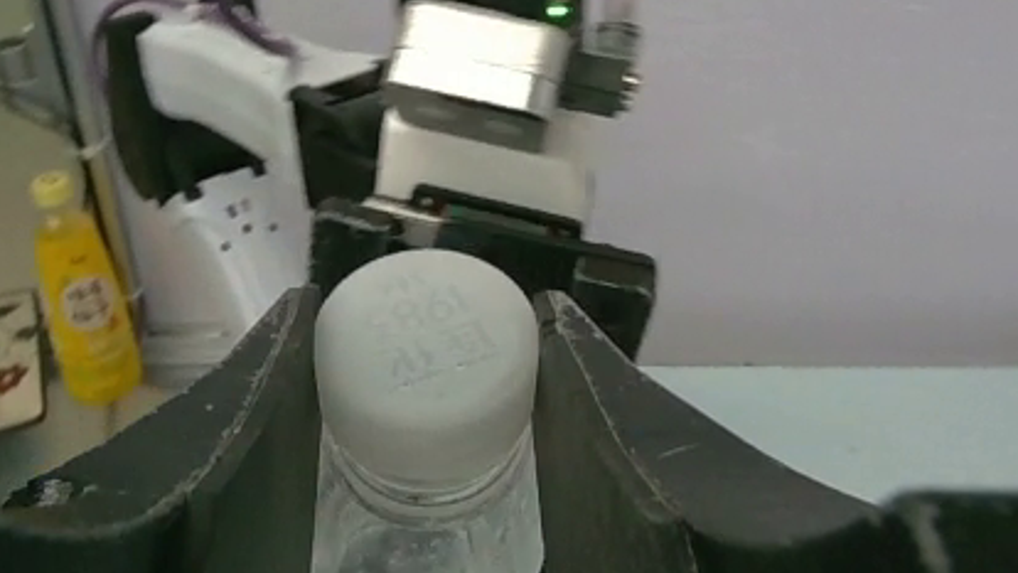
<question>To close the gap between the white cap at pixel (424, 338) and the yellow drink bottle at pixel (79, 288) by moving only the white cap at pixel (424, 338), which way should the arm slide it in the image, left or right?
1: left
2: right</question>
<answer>1</answer>
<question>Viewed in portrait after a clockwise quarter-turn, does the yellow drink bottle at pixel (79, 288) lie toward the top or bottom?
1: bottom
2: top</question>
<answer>2</answer>
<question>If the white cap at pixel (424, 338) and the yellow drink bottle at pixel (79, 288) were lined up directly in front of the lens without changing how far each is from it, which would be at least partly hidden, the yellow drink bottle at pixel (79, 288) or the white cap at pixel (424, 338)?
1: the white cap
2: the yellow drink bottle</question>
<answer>2</answer>
